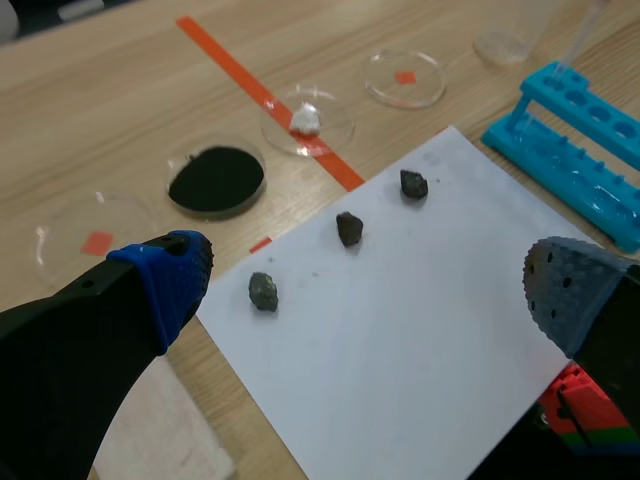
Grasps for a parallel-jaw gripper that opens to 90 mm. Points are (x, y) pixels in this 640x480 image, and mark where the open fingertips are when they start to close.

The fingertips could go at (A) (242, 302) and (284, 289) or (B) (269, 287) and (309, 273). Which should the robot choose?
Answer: A

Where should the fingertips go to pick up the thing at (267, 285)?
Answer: [[237, 296], [292, 292]]

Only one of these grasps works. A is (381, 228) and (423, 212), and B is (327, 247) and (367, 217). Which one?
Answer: B

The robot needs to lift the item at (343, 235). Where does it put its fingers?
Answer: [[326, 239], [370, 222]]

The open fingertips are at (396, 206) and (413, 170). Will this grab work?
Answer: Yes

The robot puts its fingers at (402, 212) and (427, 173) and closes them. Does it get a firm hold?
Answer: Yes

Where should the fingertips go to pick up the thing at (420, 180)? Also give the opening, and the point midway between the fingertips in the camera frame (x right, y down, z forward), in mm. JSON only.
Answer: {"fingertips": [[409, 210], [411, 169]], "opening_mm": 47, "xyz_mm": [76, -52, 347]}

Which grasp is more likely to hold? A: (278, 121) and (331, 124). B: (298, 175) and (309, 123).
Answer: A

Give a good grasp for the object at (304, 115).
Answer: [[276, 121], [332, 125]]

